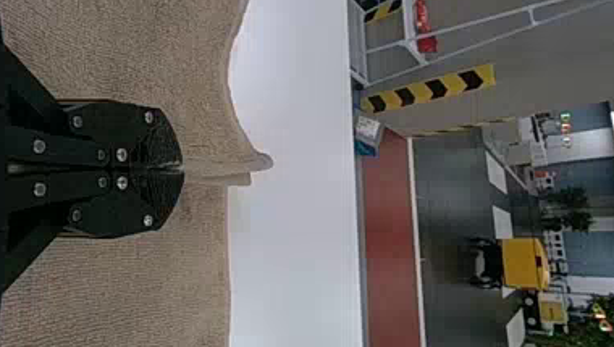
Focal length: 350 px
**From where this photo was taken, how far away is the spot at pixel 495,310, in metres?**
Approximately 5.204 metres.

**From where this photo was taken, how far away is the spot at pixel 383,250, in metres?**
Approximately 2.406 metres.

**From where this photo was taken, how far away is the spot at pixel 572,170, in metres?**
Approximately 12.686 metres.

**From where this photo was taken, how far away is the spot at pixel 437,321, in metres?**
Approximately 3.096 metres.

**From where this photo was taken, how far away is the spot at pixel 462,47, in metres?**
Approximately 1.963 metres.

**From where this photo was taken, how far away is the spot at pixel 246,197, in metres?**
Approximately 0.311 metres.

